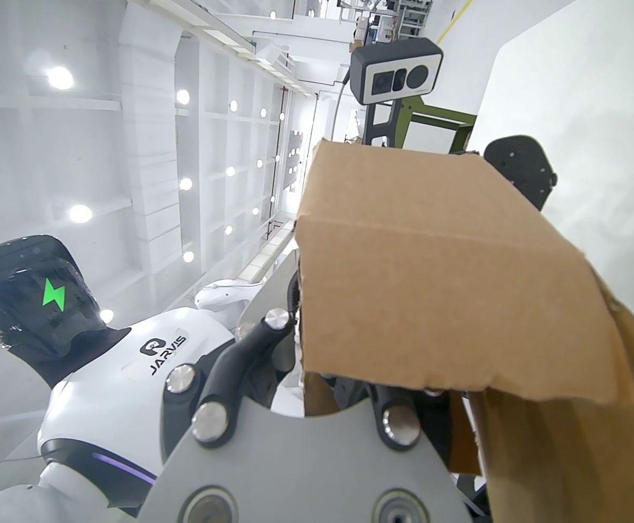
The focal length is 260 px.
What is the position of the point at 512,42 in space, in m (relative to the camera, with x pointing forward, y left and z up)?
(0.408, -0.375, 0.418)

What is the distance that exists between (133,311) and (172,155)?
109.22 inches

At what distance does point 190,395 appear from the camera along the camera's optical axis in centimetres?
7.1

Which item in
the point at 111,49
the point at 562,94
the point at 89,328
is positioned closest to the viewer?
the point at 562,94

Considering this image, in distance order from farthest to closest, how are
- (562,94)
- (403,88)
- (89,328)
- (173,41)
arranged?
(173,41)
(89,328)
(562,94)
(403,88)

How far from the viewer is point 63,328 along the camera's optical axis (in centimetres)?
40.1

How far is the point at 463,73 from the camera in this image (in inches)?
68.37

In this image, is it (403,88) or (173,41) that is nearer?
(403,88)

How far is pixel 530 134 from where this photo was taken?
347 millimetres

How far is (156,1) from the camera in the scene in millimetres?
2841

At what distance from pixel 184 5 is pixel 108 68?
137.9 centimetres

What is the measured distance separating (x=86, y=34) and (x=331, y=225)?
4966 millimetres

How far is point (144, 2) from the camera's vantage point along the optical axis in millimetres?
2789

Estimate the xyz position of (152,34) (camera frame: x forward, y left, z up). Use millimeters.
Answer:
(3230, 2423, 3312)

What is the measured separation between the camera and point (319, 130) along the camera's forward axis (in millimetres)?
5840

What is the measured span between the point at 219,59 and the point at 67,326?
18.087 feet

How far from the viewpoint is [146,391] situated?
0.334m

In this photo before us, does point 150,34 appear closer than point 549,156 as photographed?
No

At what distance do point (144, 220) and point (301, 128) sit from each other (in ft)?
13.613

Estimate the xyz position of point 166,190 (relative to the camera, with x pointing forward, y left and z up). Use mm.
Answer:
(4257, 2615, 1230)

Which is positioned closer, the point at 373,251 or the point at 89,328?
the point at 373,251

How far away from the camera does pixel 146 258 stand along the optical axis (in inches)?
168.88

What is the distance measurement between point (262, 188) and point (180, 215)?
236.3cm
